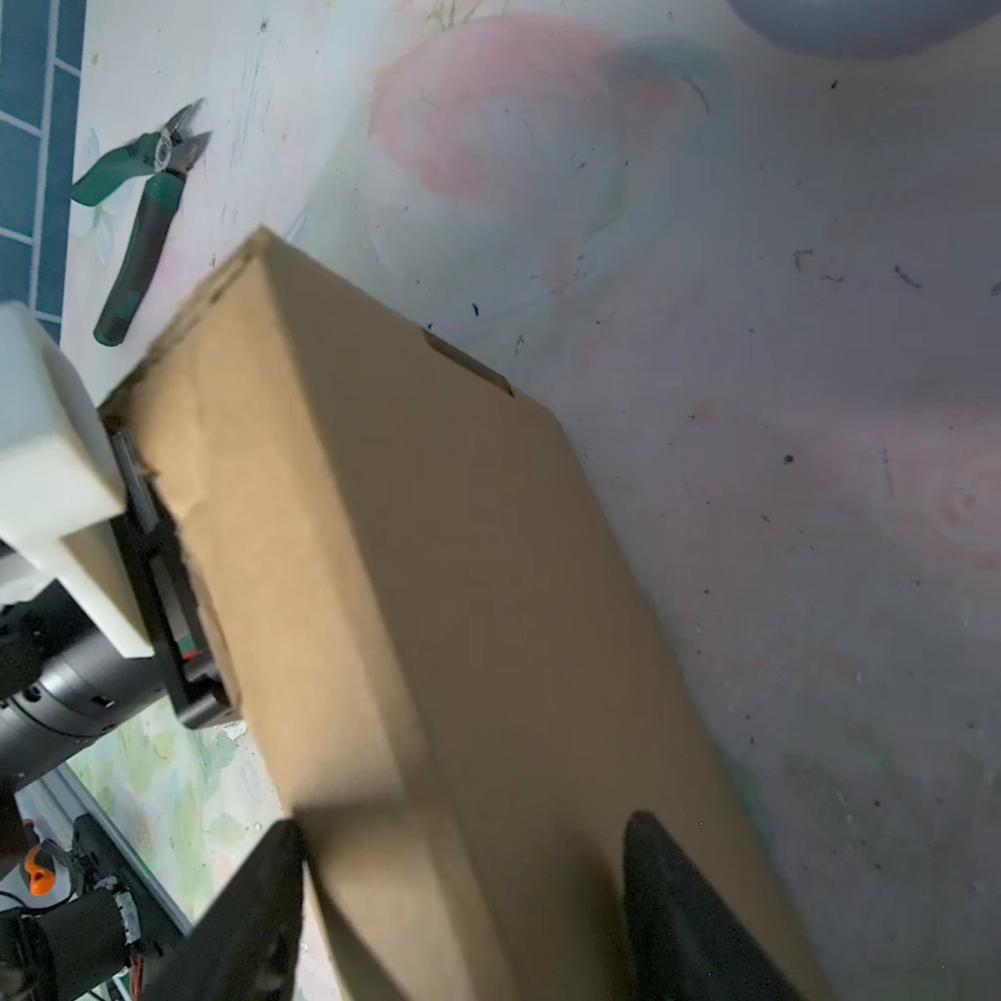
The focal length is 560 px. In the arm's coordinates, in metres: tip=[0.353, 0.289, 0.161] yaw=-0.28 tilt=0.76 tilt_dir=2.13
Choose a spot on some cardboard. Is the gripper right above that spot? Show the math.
Cardboard: pixel (455, 818)
Where the gripper would land: (453, 840)
Gap right in the image ≈ 0.009 m
Gap up in the image ≈ 0.011 m
Image right, in the arm's axes = (cos(yaw), sin(yaw)) = (cos(-0.28), sin(-0.28)) = (0.961, -0.276)
Image up, in the arm's axes = (-sin(yaw), cos(yaw)) = (0.276, 0.961)
Move = gap right × image right + gap up × image up = 0.009 × (0.961, -0.276) + 0.011 × (0.276, 0.961) = (0.012, 0.008) m
Target = tip + move = (0.353, 0.289) + (0.012, 0.008) = (0.365, 0.297) m
Distance to move = √(0.012² + 0.008²) = 0.014 m
Lined up (within 0.02 m)? 0.014 < 0.02, so yes
